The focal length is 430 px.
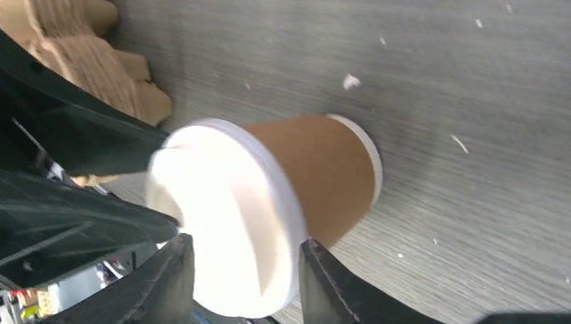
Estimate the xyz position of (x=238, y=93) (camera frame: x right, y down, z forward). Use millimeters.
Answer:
(-33, -47, 301)

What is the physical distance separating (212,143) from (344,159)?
2.65 inches

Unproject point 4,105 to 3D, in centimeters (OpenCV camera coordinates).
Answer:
(-13.3, -2.7, 19.6)

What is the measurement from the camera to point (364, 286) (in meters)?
0.10

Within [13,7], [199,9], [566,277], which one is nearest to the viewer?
[566,277]

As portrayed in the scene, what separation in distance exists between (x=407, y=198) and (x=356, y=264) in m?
0.06

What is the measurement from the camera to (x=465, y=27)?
0.620ft

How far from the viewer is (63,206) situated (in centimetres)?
16.3

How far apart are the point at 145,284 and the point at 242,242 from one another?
0.07m

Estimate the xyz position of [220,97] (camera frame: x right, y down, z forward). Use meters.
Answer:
(-0.048, -0.046, 0.316)

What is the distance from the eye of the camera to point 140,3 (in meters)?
0.36

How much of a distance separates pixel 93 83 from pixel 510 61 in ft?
0.84

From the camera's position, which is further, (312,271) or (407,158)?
(407,158)

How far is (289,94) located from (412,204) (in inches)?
3.84

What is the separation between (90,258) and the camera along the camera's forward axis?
19.1 centimetres

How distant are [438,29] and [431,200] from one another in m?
0.08

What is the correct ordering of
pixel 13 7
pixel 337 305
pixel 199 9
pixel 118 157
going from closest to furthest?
pixel 337 305, pixel 118 157, pixel 199 9, pixel 13 7

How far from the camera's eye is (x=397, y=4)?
0.681 ft

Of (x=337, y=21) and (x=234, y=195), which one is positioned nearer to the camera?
(x=234, y=195)

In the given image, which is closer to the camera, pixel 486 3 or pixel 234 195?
pixel 234 195

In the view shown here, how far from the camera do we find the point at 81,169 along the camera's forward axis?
0.22 meters

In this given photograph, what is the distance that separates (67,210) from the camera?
6.49 inches

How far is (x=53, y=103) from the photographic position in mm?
192
